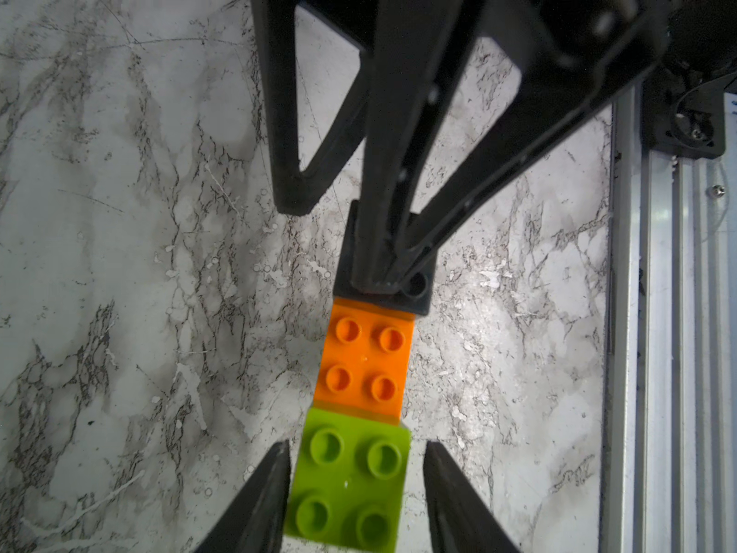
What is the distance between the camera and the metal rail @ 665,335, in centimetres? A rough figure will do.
26 cm
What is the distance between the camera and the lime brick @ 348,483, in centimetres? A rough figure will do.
8 cm
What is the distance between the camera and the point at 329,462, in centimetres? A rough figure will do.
8 cm
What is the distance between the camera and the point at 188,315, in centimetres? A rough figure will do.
21 cm
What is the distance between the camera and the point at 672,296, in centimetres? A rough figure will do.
27 cm
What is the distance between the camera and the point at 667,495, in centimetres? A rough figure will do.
24 cm
